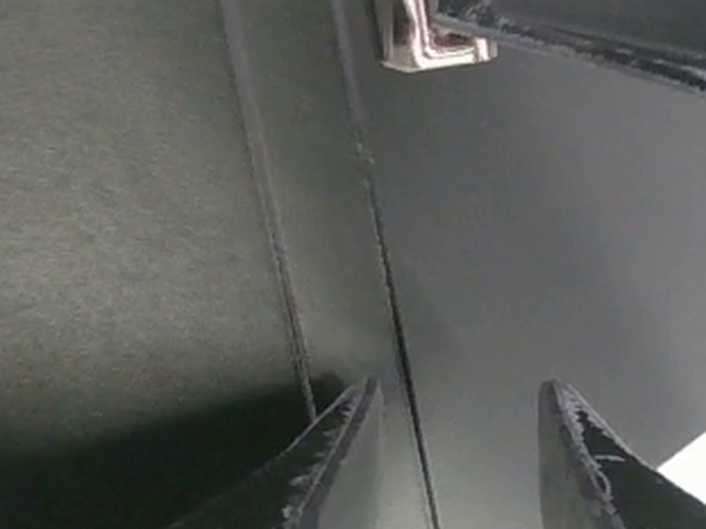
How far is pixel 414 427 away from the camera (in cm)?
15.6

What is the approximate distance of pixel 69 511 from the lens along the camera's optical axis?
0.116 meters

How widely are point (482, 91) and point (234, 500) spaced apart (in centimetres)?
9.7

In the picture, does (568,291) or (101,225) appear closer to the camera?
(101,225)

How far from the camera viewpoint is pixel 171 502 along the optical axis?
12.4cm

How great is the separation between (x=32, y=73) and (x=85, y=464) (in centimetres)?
4.9

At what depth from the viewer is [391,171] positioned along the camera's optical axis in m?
0.150

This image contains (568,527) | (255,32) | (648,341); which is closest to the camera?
(568,527)

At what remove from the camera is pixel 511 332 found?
17.2 centimetres

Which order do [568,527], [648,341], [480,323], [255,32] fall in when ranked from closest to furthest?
[568,527], [255,32], [480,323], [648,341]

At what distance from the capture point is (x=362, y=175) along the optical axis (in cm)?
14.5

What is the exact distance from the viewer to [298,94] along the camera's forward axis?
137mm

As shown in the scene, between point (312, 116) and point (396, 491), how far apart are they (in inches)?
2.59

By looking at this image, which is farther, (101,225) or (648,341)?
(648,341)

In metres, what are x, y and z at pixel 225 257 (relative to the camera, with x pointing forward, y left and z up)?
(0.128, 0.018, 0.001)

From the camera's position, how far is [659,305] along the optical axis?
0.208 meters

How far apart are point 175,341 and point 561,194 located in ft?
0.304

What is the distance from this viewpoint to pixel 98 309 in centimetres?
11.7

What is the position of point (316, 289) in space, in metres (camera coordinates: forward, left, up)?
(0.140, 0.005, -0.004)

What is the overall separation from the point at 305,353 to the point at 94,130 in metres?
0.045

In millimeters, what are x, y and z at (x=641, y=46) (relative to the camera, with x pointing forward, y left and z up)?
(121, -40, 31)

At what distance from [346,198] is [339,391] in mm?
31

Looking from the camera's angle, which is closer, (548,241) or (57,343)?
(57,343)
